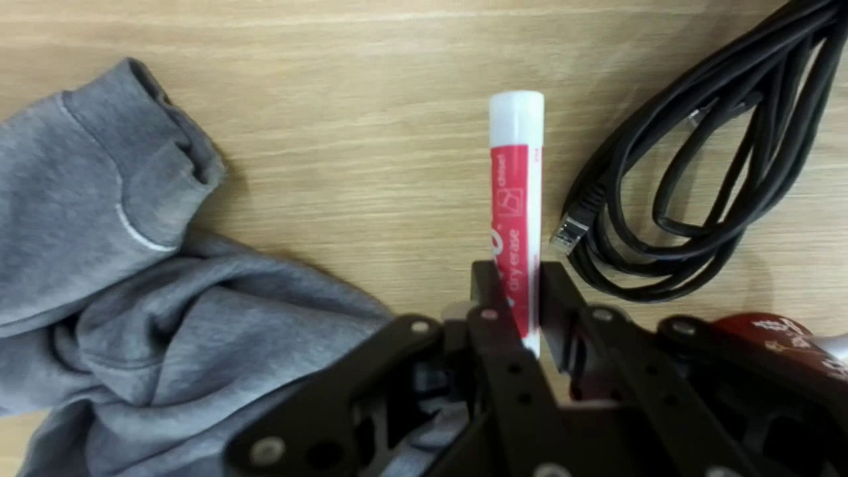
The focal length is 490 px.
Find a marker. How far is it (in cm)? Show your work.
Pixel: (517, 106)
Endpoints: (491, 223), (540, 223)
Size in the image = 540 - 491 = 49 px
True size ≈ 1.6 cm
Depth = focal length · true size / size in the image = 490 · 1.6 / 49 = 16.0 cm
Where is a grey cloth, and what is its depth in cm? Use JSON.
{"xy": [166, 326], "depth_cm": 23.6}
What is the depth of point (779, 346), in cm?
24.1
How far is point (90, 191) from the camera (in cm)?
24.7
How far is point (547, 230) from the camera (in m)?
0.26
